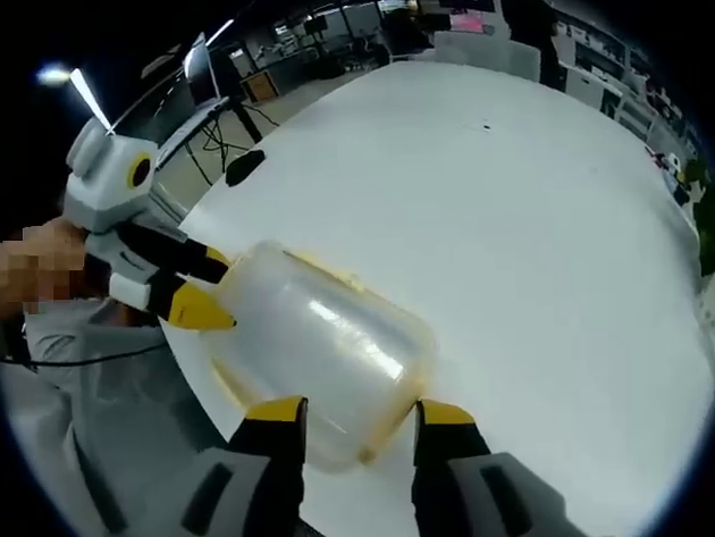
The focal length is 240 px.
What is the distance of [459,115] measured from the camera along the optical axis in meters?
0.361

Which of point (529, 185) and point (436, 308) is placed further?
point (529, 185)

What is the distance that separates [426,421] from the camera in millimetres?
78

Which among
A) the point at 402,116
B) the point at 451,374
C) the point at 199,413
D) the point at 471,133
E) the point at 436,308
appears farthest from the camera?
the point at 402,116

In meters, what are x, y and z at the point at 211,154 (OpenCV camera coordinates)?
(-1.838, -1.479, 2.381)

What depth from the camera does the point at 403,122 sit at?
38.1cm

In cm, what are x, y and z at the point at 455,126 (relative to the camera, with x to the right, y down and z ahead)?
(17.0, -25.2, 34.1)

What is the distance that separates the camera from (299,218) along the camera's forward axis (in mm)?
308

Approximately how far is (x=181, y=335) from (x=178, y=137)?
55.8 centimetres

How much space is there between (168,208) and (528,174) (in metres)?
1.968

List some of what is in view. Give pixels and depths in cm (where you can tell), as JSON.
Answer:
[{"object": "yellow rim strip", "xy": [321, 270]}, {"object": "table", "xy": [480, 221], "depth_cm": 23.3}]

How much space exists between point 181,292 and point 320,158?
32.6 cm

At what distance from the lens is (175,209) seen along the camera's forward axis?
136.2 cm

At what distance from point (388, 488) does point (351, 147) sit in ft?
1.492

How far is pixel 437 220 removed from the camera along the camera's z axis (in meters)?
0.248

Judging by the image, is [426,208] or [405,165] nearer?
[426,208]

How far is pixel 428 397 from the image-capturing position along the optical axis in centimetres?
16.6

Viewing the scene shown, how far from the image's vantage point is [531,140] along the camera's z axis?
28.6 cm
